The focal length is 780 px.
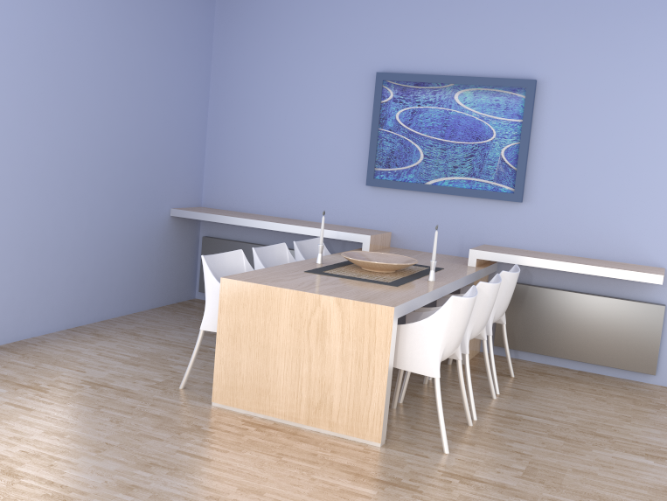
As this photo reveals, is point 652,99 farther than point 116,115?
No

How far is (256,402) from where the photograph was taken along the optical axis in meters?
4.17

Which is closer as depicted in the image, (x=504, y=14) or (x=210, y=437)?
(x=210, y=437)

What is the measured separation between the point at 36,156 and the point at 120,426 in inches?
85.0

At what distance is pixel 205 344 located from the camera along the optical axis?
5.53m

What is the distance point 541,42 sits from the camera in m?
5.66

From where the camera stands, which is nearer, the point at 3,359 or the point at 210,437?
the point at 210,437

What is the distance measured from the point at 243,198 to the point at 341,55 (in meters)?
1.50

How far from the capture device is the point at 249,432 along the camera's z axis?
3941 millimetres

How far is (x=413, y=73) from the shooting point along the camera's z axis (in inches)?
239

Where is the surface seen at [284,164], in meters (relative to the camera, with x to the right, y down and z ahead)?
(-0.42, -0.73, 6.61)

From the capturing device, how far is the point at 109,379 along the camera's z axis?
459 centimetres

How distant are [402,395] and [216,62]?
3.63 metres

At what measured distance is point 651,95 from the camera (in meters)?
5.38

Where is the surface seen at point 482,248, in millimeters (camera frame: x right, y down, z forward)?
(1083, -13, 5635)

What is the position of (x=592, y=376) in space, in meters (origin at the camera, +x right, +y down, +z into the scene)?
(1.88, 0.91, 5.60)

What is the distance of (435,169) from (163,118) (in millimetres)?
2243

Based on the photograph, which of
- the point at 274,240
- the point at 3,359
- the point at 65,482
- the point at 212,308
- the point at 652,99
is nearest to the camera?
the point at 65,482

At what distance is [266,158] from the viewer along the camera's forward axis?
6679 millimetres

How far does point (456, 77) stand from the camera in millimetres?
5868

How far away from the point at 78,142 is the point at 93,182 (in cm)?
33

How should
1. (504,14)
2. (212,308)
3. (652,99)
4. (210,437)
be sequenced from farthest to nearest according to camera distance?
(504,14) → (652,99) → (212,308) → (210,437)

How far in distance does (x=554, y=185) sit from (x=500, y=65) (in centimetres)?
99
